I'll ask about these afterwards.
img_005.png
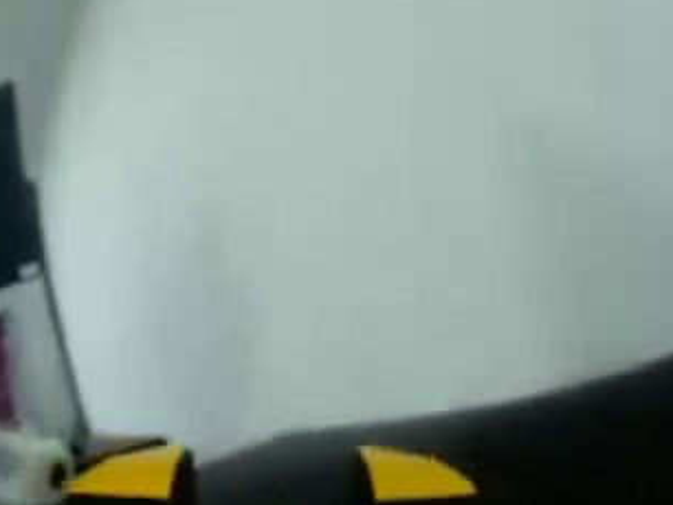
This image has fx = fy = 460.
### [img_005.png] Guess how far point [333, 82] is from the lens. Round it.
68 centimeters

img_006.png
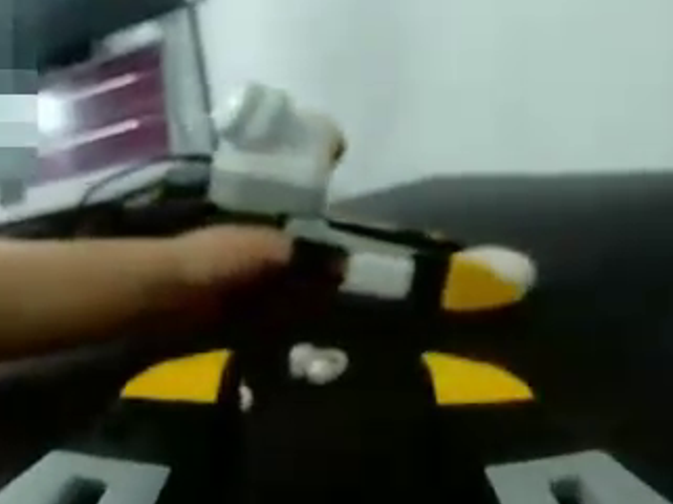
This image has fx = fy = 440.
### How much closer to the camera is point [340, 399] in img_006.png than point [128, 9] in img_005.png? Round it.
90 centimeters

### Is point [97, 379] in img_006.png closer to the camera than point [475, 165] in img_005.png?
yes

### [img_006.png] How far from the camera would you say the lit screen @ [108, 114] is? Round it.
71 centimeters

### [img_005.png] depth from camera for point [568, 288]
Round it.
48 centimeters

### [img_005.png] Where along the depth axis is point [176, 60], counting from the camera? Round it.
96 centimeters

